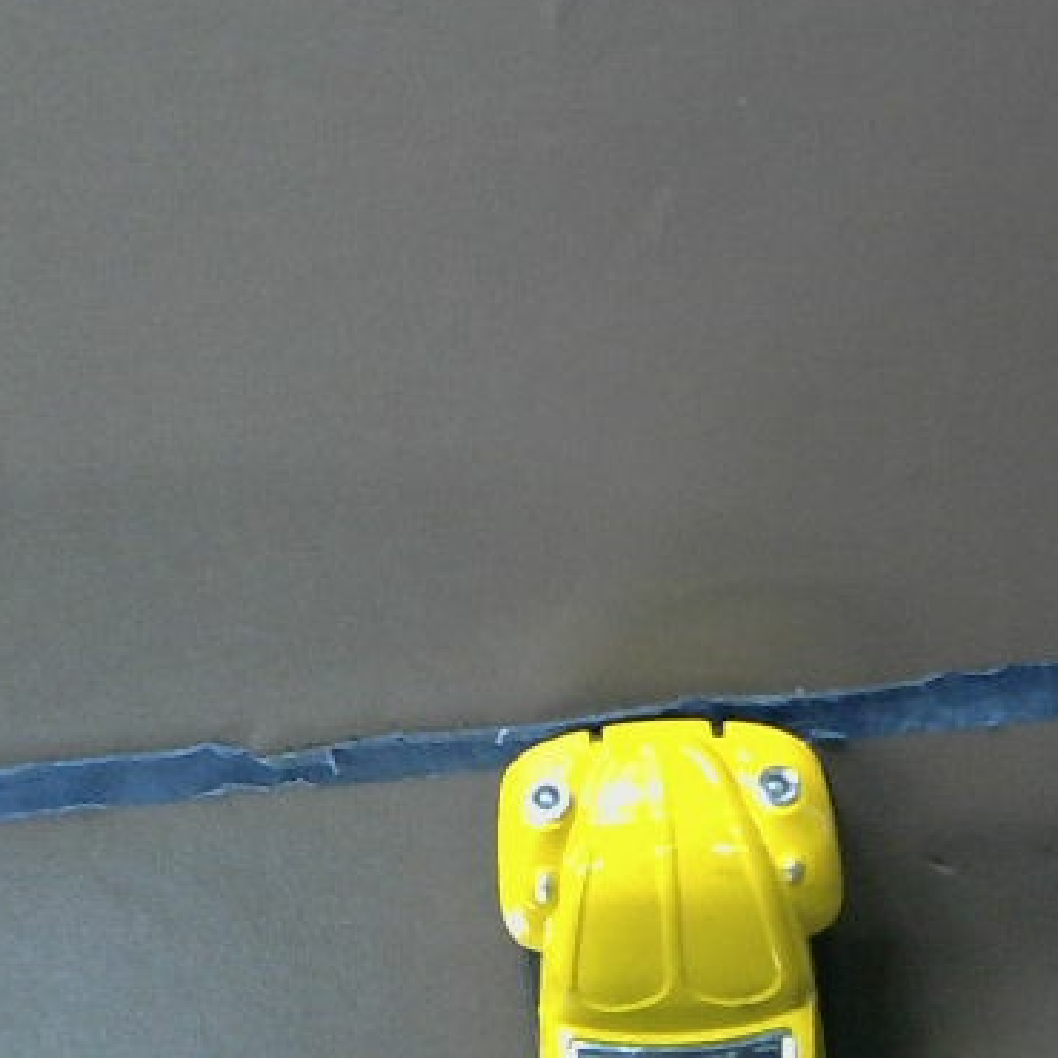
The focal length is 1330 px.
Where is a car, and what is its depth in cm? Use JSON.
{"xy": [667, 844], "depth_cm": 17.6}
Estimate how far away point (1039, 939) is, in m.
0.206
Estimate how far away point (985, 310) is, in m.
0.180
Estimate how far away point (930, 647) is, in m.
0.193
